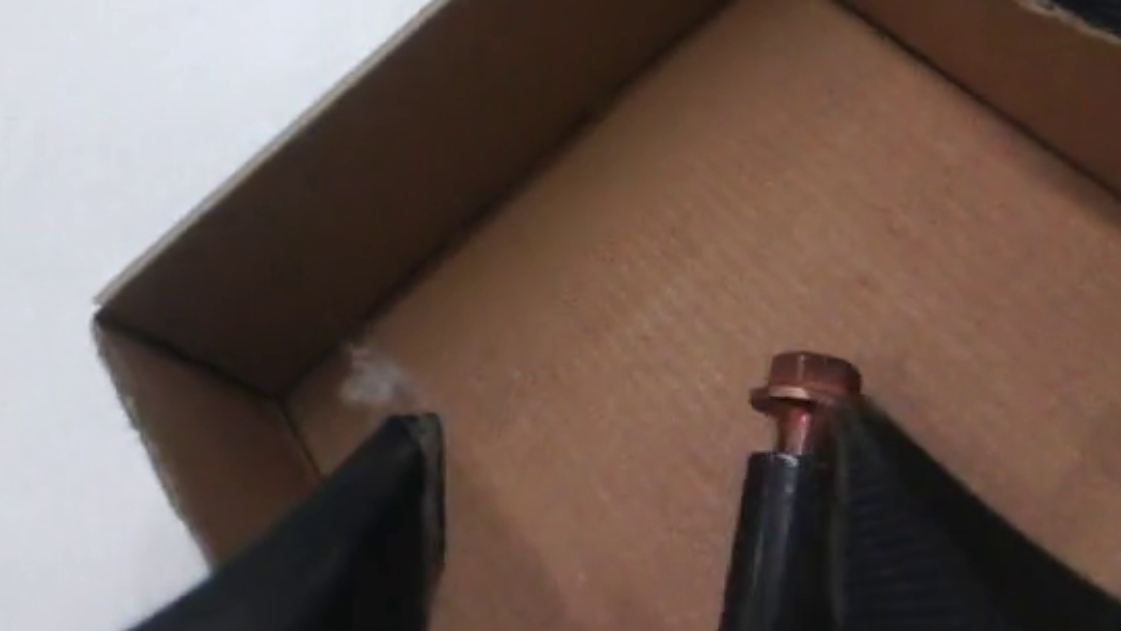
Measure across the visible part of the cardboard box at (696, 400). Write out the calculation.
True span ≈ 14.9 cm
Edge pixels: (434, 629), (1112, 38)
Span in the image = √((1112 − 434)² + (629 − 38)²) = 899 px
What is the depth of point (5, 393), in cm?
25.5
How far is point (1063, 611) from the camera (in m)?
0.081
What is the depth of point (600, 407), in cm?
19.4
